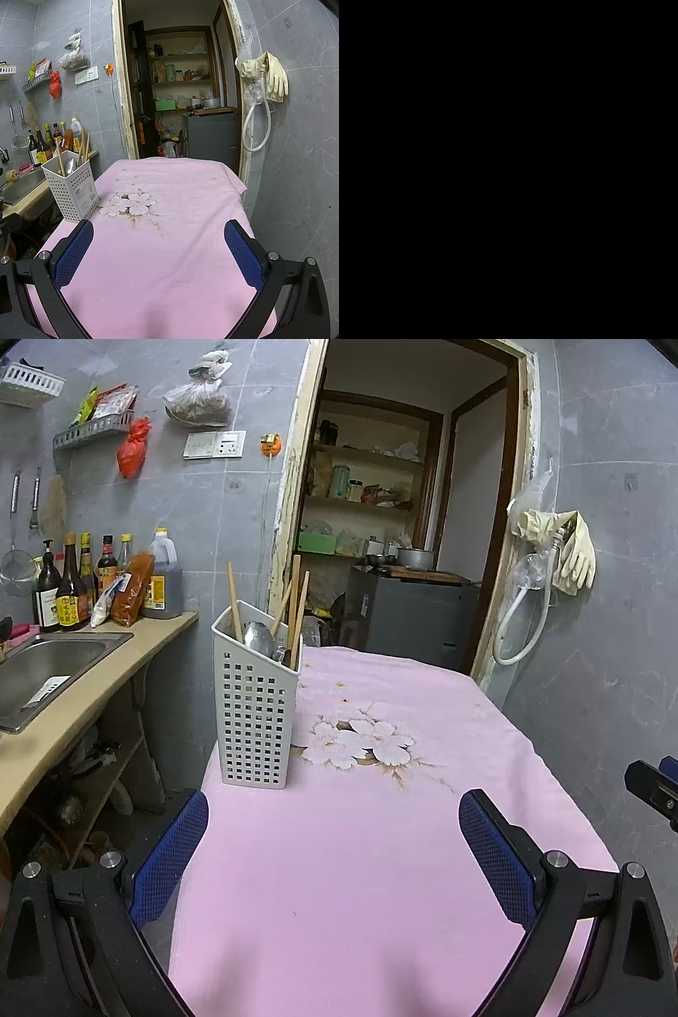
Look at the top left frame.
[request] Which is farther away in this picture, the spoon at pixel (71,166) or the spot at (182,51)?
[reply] The spot at (182,51).
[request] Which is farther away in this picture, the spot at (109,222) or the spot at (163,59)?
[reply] The spot at (163,59).
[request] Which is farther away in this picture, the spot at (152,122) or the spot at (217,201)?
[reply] The spot at (152,122).
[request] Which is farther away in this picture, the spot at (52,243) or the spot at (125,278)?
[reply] The spot at (52,243).
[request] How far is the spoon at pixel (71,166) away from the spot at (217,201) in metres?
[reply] Approximately 0.410 meters.
